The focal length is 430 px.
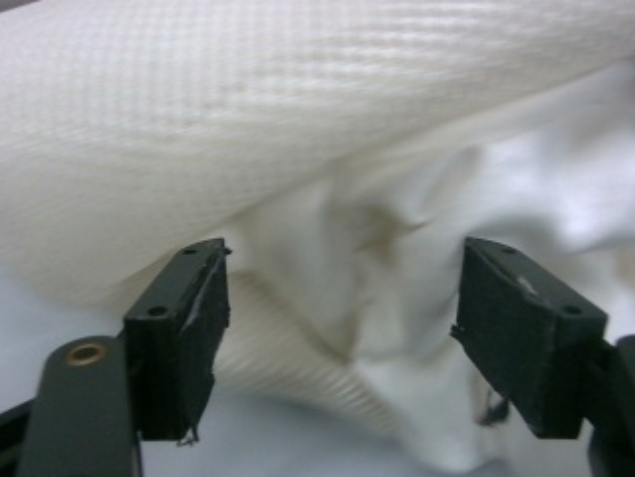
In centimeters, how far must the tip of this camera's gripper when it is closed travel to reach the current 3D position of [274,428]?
9.6

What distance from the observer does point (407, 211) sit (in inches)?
3.78

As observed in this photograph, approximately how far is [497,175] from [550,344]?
40 millimetres

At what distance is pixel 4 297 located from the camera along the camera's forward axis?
0.190 m

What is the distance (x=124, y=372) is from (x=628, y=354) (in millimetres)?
71

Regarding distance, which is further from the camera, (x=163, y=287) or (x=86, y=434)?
(x=163, y=287)

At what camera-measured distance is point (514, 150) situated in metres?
0.095

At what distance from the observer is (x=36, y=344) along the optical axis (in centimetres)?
18.1

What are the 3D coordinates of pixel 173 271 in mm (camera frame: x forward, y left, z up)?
(85, 29, -7)

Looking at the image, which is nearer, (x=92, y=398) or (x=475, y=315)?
(x=92, y=398)

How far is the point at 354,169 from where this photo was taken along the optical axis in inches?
3.76

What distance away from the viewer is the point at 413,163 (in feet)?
0.306

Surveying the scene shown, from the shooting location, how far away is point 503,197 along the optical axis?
0.094 metres

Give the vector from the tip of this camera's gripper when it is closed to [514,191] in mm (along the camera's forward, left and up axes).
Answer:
(-19, -35, 18)

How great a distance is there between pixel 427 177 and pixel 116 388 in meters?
0.071

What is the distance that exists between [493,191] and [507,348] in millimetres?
34

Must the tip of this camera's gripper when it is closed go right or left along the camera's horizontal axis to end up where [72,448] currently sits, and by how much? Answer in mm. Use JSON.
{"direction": "left", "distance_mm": 35}

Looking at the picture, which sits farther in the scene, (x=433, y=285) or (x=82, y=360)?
(x=433, y=285)

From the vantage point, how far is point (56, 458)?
0.046 metres

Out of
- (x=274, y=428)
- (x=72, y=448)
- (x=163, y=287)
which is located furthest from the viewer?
(x=274, y=428)

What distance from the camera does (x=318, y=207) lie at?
0.101m

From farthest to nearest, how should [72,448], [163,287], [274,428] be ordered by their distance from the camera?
1. [274,428]
2. [163,287]
3. [72,448]

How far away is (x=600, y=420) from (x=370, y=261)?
0.185ft

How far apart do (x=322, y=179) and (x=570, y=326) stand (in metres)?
0.057

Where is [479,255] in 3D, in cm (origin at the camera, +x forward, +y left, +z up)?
(9.0, -3.4, -0.4)

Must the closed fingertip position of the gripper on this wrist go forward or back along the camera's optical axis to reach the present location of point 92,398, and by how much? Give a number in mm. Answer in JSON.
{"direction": "back", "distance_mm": 59}

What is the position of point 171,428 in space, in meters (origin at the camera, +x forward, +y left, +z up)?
(0.069, 0.024, -0.031)
